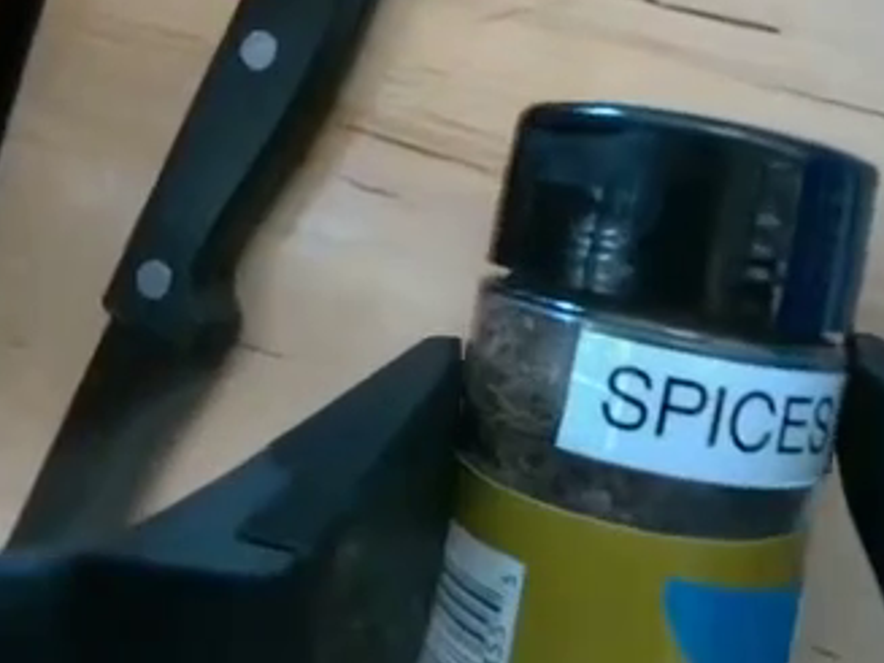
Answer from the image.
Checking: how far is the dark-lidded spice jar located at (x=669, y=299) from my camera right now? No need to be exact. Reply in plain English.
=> In this image, the depth of the dark-lidded spice jar located at (x=669, y=299) is roughly 3 in.
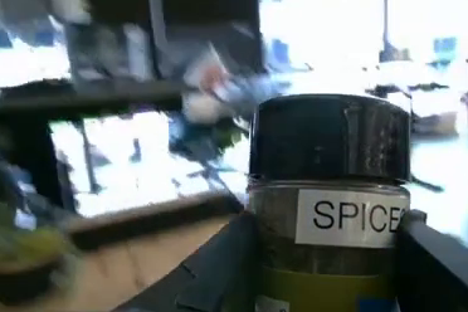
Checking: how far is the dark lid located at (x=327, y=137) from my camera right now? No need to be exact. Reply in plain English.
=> In this image, the depth of the dark lid located at (x=327, y=137) is roughly 4 in.
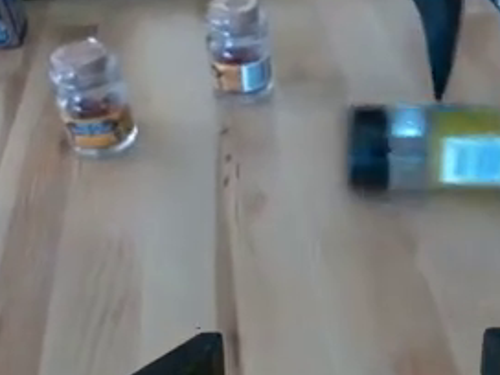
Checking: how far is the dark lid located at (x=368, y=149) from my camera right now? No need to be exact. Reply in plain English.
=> In this image, the depth of the dark lid located at (x=368, y=149) is roughly 12 in.
